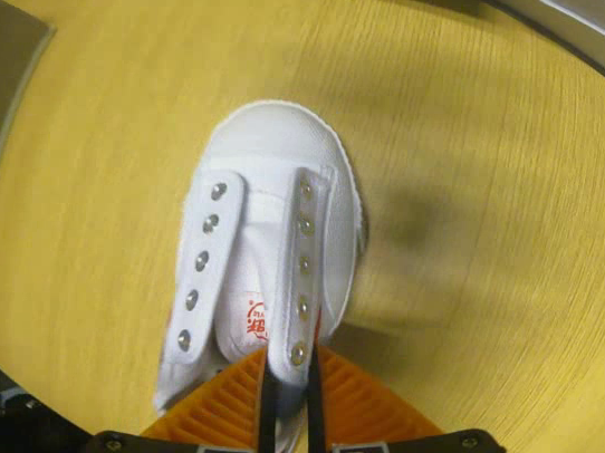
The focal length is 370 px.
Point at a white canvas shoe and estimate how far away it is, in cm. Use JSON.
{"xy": [266, 221], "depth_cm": 15.0}
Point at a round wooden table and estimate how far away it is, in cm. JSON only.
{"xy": [528, 261], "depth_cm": 17.3}
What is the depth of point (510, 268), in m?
0.175
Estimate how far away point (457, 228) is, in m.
0.184
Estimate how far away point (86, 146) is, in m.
0.238
